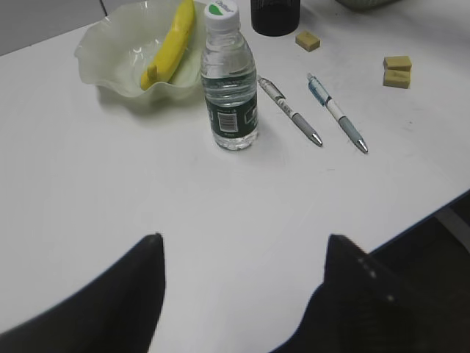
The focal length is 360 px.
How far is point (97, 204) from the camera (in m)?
0.412
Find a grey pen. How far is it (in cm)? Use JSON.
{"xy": [316, 87], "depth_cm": 48.3}
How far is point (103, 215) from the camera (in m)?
0.402
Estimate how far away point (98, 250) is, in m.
0.378
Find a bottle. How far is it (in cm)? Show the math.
Position in the image: (228, 62)
Opposite edges: (201, 76), (255, 73)
Size in the image = sqrt((255 - 201)^2 + (76 - 73)^2) = 54 px
Actual size: about 5.6 cm
Depth = focal length * actual size / size in the image = 360 * 5.6 / 54 = 37.3 cm
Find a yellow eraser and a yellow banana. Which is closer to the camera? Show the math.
Yellow eraser: at (305, 40), depth: about 54.2 cm
Yellow banana: at (160, 70), depth: about 48.5 cm
Comparison: 48.5 < 54.2
Closer to the camera: yellow banana
